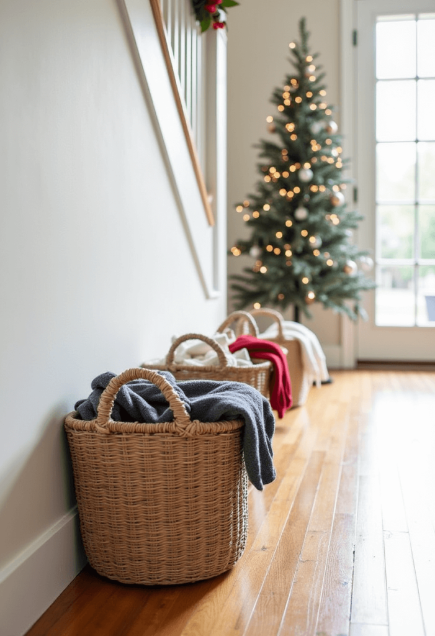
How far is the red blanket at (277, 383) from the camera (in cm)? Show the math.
Endpoints: (240, 335), (291, 405)
Real size ≈ 35.4 cm
Size in pixels = √((291 - 240)² + (405 - 335)²) = 87 px
Focal length ≈ 710 px
Distance = focal length × real size / size in pixels = 710 × 35.4 / 87 = 288.9 cm
